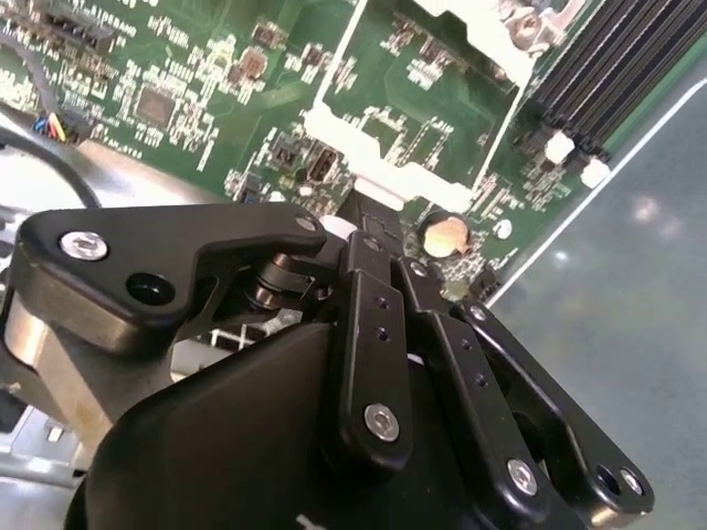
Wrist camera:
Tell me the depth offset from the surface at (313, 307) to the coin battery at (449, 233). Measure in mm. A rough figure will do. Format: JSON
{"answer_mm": 68}
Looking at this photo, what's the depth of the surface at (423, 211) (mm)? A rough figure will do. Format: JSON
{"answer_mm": 184}
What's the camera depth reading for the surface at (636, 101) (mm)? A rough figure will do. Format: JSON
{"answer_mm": 162}
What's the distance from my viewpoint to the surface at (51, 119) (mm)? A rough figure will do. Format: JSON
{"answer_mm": 132}
